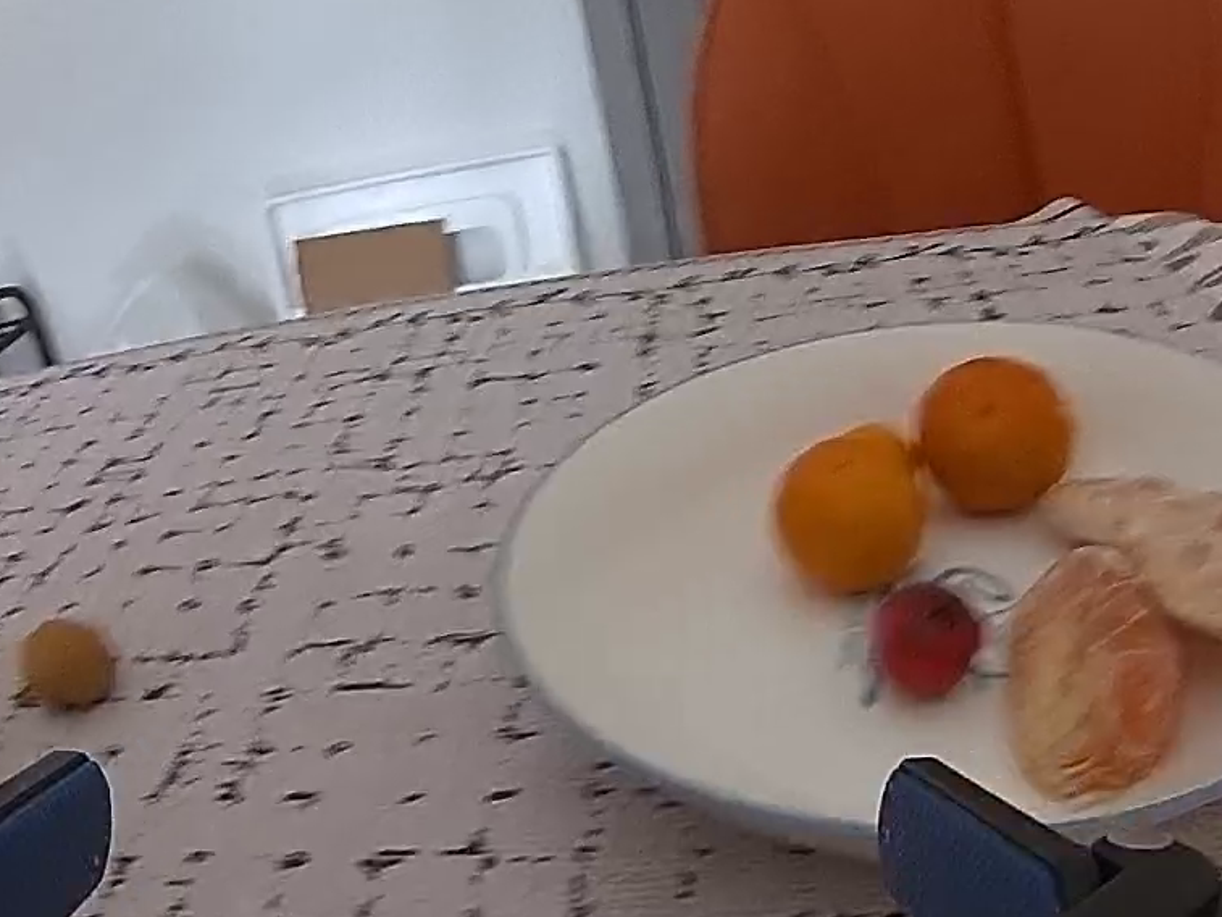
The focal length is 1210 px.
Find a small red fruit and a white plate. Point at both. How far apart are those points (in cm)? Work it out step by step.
Small red fruit: pixel (924, 651), depth ≈ 24.5 cm
White plate: pixel (656, 615), depth ≈ 28.8 cm
Difference in the image plane ≈ 5.3 cm
Depth difference = 28.8 - 24.5 = 4.3 cm
Distance = √(difference in the image plane² + depth difference²) = √(5.3² + 4.3²) = 6.8 cm
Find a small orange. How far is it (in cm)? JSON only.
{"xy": [996, 425], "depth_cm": 28.9}
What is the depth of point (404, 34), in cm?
169.3
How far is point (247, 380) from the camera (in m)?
0.53
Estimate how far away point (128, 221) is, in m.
1.90
